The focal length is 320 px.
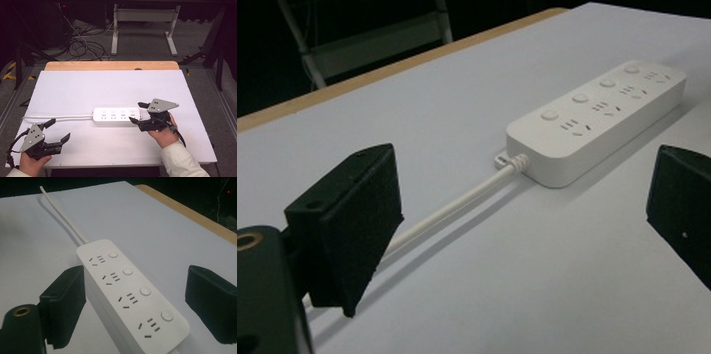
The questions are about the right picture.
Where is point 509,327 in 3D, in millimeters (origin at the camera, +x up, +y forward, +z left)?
(-85, 178, -20)

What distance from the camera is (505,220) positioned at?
238 mm

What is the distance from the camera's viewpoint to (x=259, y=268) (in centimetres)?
6.2

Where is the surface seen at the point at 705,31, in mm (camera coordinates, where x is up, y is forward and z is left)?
(230, 474, -365)

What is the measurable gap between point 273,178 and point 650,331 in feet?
1.12

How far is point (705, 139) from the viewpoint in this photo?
276 millimetres

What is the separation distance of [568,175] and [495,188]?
6.0cm

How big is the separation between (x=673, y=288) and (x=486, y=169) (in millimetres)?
169

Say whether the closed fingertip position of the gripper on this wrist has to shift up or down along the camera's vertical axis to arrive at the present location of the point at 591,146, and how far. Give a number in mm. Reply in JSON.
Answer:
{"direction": "up", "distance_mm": 26}

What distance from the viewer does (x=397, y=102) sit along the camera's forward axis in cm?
41.6

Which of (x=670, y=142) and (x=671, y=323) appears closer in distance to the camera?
(x=671, y=323)

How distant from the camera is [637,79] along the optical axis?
0.31 meters

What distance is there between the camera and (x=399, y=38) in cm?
189.5

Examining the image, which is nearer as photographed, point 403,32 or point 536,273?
point 536,273

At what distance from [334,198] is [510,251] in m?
0.16

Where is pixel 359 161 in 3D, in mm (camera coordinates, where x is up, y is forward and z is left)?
(4, 94, 32)

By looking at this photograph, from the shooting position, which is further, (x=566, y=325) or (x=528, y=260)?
(x=528, y=260)

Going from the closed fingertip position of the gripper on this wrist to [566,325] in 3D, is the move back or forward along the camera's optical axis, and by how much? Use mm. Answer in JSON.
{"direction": "forward", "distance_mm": 63}

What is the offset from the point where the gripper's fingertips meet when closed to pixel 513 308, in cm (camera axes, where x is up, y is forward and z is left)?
(-7.5, 7.5, -0.4)

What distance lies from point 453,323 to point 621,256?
0.369 feet

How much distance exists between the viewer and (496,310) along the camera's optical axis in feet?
0.61

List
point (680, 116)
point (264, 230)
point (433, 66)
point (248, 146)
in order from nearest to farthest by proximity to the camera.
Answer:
1. point (264, 230)
2. point (680, 116)
3. point (248, 146)
4. point (433, 66)

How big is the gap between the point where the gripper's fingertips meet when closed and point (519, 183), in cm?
15.8

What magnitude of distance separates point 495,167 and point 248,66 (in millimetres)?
1940

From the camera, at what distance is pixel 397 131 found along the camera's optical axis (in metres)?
0.36

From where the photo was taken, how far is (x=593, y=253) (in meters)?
0.20

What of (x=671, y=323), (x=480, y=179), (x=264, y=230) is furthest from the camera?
(x=480, y=179)
